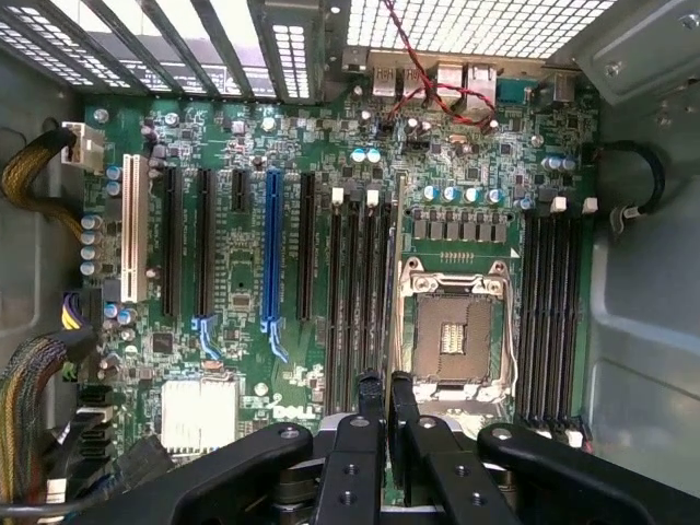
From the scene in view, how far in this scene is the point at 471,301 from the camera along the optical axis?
27.5 centimetres

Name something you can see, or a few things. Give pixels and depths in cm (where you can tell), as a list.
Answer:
- ram [394, 284]
- square metal CPU socket [454, 329]: 27.5 cm
- large green motherboard [242, 252]: 26.6 cm

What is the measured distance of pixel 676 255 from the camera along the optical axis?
21.8 centimetres

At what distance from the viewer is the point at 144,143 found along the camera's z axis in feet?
0.847

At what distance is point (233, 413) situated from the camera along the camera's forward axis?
0.262 meters

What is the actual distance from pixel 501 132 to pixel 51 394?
0.317m

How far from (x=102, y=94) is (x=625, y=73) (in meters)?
0.286

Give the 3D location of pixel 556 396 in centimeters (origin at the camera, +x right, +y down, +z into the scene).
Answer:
(13.5, 8.4, 28.0)

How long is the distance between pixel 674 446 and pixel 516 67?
0.710ft

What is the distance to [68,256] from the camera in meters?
0.253

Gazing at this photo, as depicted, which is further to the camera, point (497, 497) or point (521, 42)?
point (521, 42)

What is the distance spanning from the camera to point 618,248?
0.856ft

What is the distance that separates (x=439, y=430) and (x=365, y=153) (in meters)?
0.194

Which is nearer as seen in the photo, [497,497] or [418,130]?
[497,497]

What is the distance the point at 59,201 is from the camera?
241mm

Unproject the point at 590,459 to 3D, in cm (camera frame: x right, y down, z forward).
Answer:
(5.1, 4.1, 9.0)

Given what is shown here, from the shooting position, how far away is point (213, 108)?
0.261 m

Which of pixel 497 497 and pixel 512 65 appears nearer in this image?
pixel 497 497
